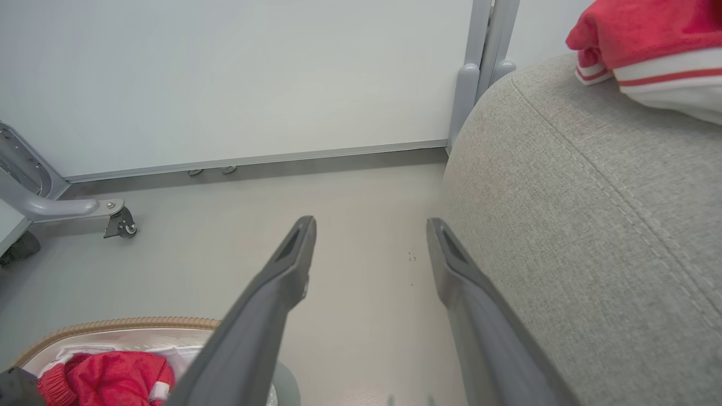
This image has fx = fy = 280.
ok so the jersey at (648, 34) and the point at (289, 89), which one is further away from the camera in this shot point at (289, 89)
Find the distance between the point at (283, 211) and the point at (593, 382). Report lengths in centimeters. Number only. 56.8
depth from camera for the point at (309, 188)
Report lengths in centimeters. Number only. 65.9
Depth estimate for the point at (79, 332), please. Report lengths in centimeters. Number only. 30.8
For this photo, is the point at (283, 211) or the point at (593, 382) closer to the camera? point at (593, 382)
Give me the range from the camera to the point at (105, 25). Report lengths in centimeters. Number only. 43.8
